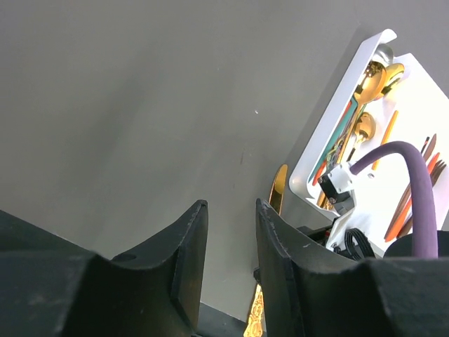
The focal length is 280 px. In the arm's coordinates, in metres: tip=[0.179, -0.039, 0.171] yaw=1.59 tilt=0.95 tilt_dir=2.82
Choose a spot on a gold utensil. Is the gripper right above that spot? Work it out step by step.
Gold utensil: at (281, 175)
Going straight down, the gripper lands at: (169, 187)
Gap right in the image ≈ 0.143 m
Gap up in the image ≈ 0.010 m
Image right, in the arm's axes = (cos(yaw), sin(yaw)) = (cos(1.59), sin(1.59)) = (-0.019, 1.000)
Image up, in the arm's axes = (-sin(yaw), cos(yaw)) = (-1.000, -0.019)
Move = gap right * image right + gap up * image up = 0.143 * (-0.019, 1.000) + 0.010 * (-1.000, -0.019) = (-0.013, 0.143) m
Target = tip + move = (0.179, -0.039) + (-0.013, 0.143) = (0.166, 0.104) m
Distance to move = sqrt((-0.013)^2 + 0.143^2) = 0.144 m
Lined up (within 0.02 m)? 0.144 >= 0.02, so no
